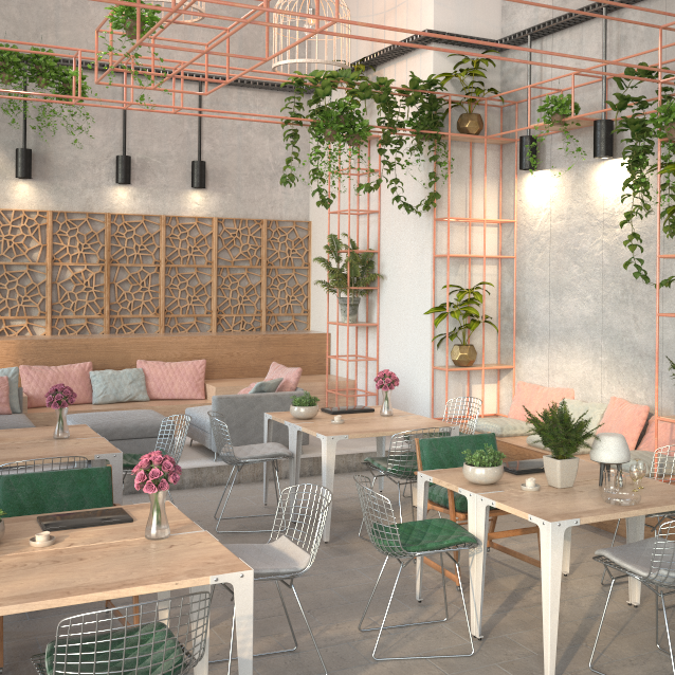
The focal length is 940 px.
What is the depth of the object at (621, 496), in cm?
519.6
